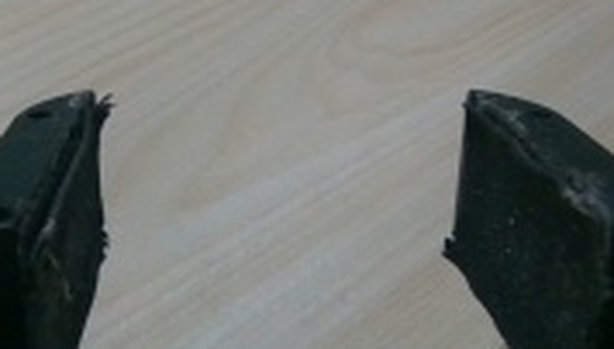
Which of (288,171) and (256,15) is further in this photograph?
(256,15)

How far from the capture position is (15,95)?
0.728ft

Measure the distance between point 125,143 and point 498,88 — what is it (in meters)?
0.12

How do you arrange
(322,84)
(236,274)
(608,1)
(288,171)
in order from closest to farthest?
(236,274) < (288,171) < (322,84) < (608,1)

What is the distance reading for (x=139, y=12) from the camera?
25.0 cm

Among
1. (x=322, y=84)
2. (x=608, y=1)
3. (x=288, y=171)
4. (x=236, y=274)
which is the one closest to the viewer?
(x=236, y=274)

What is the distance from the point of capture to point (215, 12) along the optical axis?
0.840 feet

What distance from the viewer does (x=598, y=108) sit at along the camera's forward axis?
0.847 feet

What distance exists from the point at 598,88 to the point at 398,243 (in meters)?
0.10

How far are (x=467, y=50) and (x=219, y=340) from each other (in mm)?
136

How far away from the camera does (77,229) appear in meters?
0.09

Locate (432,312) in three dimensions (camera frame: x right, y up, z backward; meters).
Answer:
(0.032, -0.035, -0.206)

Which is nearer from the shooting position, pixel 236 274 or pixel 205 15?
pixel 236 274

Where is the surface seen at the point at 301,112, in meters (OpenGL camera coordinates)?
(-0.002, 0.020, -0.237)

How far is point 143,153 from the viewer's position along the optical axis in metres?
0.22

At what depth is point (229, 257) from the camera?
0.20 metres

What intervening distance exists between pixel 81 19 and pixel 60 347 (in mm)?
186

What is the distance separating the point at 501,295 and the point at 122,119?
0.15 m

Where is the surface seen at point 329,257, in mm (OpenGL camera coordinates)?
(5, -22, -209)

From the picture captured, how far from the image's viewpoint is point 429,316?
20.5 centimetres

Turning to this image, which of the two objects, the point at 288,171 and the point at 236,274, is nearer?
the point at 236,274

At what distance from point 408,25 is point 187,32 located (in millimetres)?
78

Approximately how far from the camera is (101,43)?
239mm
